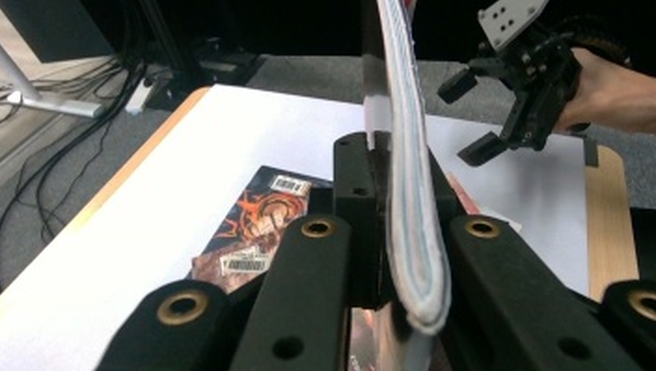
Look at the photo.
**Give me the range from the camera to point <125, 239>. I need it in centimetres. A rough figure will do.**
44 centimetres.

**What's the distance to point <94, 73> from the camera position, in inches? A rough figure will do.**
77 inches.

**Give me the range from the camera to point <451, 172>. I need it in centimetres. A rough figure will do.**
44 centimetres.

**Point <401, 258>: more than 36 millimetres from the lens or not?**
Yep.

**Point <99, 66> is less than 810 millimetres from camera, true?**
Nope.

